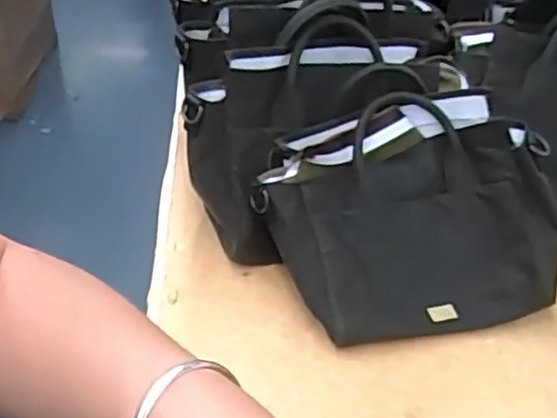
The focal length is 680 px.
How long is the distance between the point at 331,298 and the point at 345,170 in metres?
0.133

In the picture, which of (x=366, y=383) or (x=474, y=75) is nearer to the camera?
(x=366, y=383)

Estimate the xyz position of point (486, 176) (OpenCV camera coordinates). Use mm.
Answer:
(210, -33, 689)

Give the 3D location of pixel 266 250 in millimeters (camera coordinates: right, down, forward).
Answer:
(-12, 43, 710)

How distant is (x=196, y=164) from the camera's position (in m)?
0.671

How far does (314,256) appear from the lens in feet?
2.151

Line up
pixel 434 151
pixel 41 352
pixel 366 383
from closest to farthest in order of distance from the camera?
pixel 41 352, pixel 366 383, pixel 434 151

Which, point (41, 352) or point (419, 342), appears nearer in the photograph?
point (41, 352)

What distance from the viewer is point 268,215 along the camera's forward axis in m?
0.682

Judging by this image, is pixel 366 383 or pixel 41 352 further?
pixel 366 383

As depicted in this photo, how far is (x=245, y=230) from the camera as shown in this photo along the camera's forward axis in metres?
0.693

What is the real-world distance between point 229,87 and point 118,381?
1.448 ft

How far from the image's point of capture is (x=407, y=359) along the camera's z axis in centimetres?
66.0

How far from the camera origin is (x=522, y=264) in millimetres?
692

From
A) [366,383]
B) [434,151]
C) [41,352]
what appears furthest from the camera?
[434,151]

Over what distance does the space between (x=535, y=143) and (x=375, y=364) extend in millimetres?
259

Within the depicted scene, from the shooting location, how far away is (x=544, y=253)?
68.6 centimetres

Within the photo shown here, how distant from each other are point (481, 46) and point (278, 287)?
352 millimetres

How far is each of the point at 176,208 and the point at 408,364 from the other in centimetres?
31.4

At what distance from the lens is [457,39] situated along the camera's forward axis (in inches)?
30.89

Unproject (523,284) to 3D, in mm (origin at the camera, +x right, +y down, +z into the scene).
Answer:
(249, 77, 692)

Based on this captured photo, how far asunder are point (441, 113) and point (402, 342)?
236mm

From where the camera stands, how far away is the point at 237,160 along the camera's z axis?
682 millimetres
